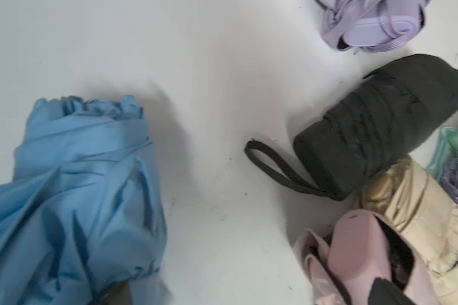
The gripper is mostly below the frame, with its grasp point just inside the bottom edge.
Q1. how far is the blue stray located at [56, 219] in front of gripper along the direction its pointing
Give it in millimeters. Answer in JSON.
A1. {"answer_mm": 11}

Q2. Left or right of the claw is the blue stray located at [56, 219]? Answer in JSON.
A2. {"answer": "left"}

